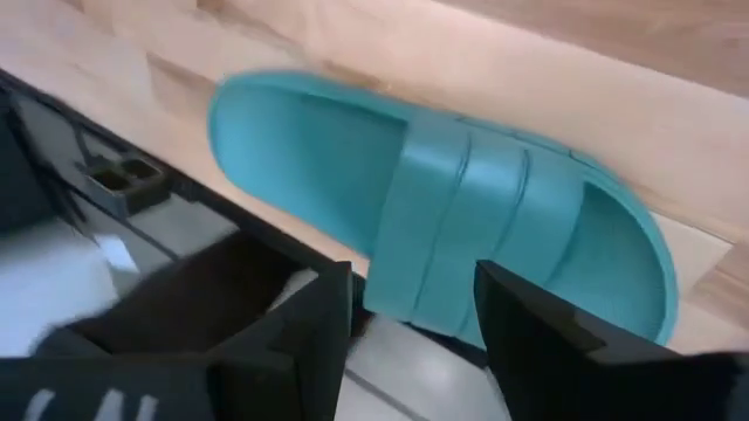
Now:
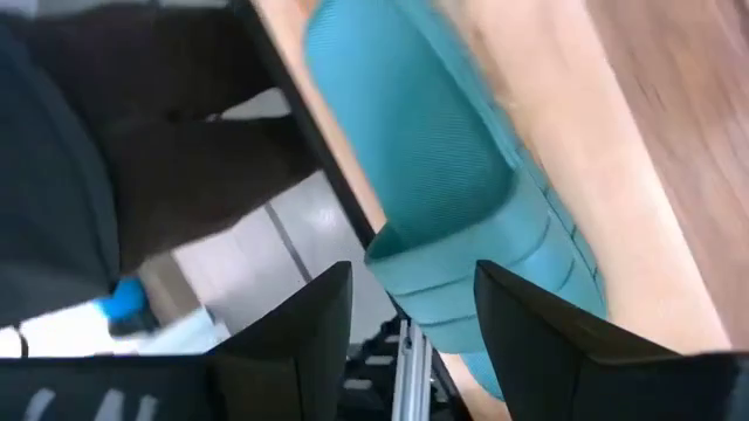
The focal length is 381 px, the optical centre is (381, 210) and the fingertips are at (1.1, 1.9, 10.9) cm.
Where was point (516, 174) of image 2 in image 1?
[411, 121]
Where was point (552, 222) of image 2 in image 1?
[477, 134]
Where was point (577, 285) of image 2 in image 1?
[554, 169]
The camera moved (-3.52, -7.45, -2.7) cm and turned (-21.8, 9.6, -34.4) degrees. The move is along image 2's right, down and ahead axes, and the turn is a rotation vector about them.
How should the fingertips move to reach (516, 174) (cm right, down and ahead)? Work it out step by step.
Match in image 1: (411, 121)
Lens distortion: small
Corrected for the turn = (411, 121) rotated by (21.8, -9.6, 34.4) degrees = (449, -24)
Disparity in y = -24 − 174 = -198 px
Pixels from centre = -24 − 210 = -234 px
Depth = (focal length × move down − pixels from centre × move ahead) / disparity = (381 × (-7.45) − (-234) × (-2.7)) / (-198) = (-2838.45 − 631.8) / (-198) = -3470.25 / (-198) = 17.5 cm
Right of the camera = (x − centre x) × depth / focal length = (516 − 381) × 17.5 / 381 = 6.2 cm
Down from the camera = (y − centre y) × depth / focal length = (174 − 210) × 17.5 / 381 = -1.7 cm
From the fingertips = (right, down, depth) − fingertips = (6.2, -1.7, 17.5) − (1.1, 1.9, 10.9) = (5.1, -3.6, 6.6) cm
Between the fingers? no
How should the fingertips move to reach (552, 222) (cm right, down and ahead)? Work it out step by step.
Match in image 1: (477, 134)
Lens distortion: small
Corrected for the turn = (477, 134) rotated by (21.8, -9.6, 34.4) degrees = (495, 38)
Disparity in y = 38 − 222 = -184 px
Pixels from centre = 38 − 210 = -172 px
Depth = (focal length × move down − pixels from centre × move ahead) / disparity = (381 × (-7.45) − (-172) × (-2.7)) / (-184) = (-2838.45 − 464.4) / (-184) = -3302.85 / (-184) = 18.0 cm
Right of the camera = (x − centre x) × depth / focal length = (552 − 381) × 18.0 / 381 = 8.1 cm
Down from the camera = (y − centre y) × depth / focal length = (222 − 210) × 18.0 / 381 = 0.6 cm
From the fingertips = (right, down, depth) − fingertips = (8.1, 0.6, 18.0) − (1.1, 1.9, 10.9) = (7.0, -1.3, 7.1) cm
Between the fingers? no
